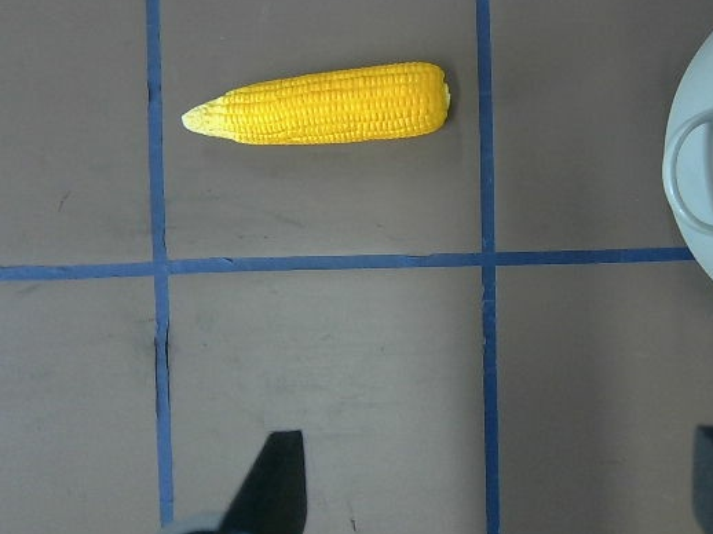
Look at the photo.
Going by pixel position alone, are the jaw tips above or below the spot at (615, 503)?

Above.

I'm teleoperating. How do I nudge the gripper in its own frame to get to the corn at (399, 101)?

Left: 4.2 cm, up: 10.4 cm and forward: 27.0 cm.

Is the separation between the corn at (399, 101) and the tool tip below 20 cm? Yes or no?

No.

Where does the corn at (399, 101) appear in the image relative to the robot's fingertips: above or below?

Above.

